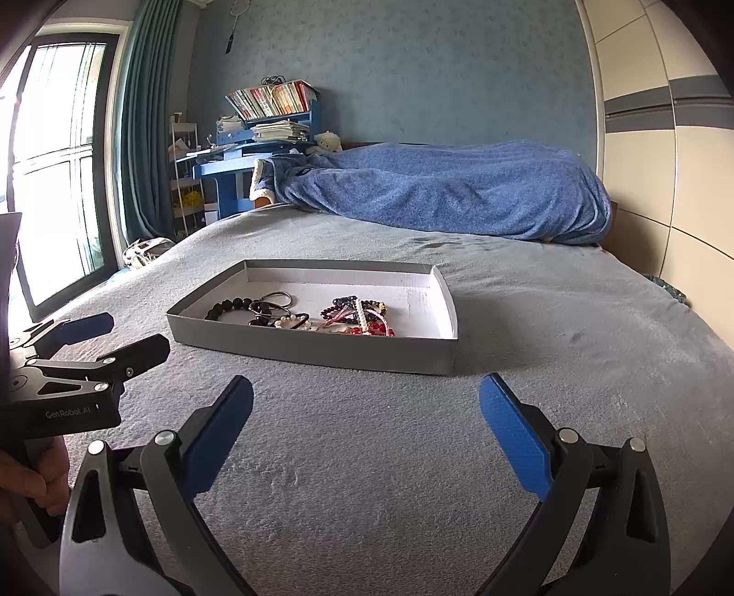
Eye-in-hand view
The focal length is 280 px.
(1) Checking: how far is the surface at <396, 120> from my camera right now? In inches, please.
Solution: Around 59.0 inches
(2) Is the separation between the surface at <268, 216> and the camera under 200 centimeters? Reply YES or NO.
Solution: YES
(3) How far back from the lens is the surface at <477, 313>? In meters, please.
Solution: Around 0.341 meters
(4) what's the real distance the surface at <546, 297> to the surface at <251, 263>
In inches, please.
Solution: Around 18.7 inches
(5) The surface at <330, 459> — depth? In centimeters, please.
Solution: Around 15.8 centimeters
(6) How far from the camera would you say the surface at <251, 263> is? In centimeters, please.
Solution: Around 41.5 centimeters
